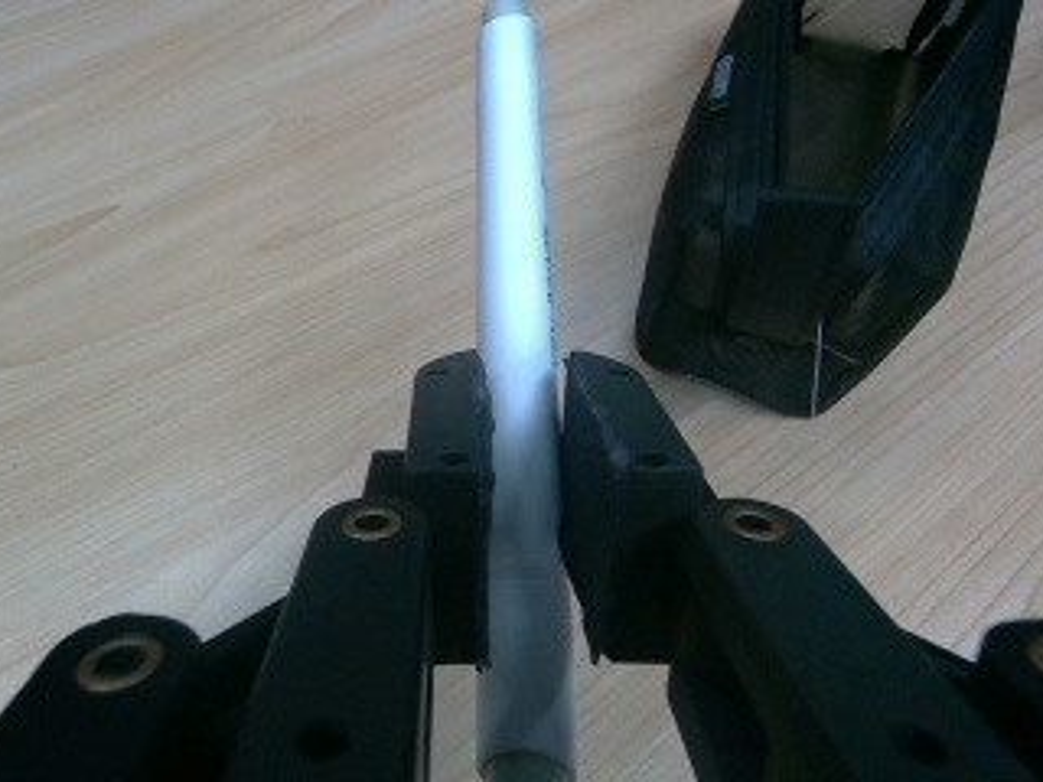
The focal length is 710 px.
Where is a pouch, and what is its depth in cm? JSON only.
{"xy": [809, 213], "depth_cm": 13.4}
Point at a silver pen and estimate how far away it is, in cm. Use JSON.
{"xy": [519, 311], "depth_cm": 11.0}
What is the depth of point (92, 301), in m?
0.239
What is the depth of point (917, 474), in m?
0.191
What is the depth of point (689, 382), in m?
0.211
